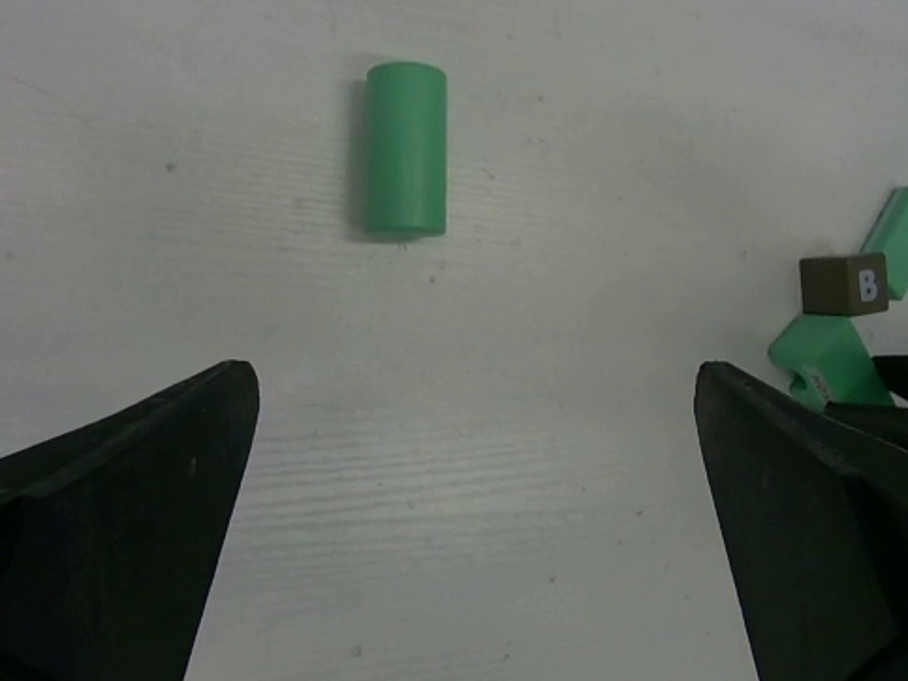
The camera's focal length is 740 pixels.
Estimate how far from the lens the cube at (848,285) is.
349 mm
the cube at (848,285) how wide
39 mm
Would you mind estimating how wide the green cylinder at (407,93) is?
27 mm
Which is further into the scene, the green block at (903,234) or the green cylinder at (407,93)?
The green block
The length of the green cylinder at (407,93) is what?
61 mm
